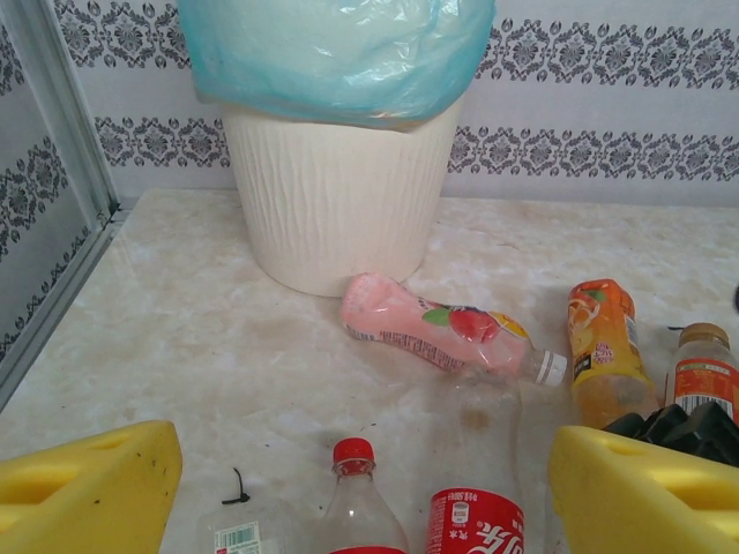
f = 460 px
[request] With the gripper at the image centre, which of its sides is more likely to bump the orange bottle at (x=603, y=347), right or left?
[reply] right
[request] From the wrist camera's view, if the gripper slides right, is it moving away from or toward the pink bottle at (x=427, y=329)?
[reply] toward
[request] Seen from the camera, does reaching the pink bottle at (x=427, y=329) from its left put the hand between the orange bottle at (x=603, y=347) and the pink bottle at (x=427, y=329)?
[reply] no
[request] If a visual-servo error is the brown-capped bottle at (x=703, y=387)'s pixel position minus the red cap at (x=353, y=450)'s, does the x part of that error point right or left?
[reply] right
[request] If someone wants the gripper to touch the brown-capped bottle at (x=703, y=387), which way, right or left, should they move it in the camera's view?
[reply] right
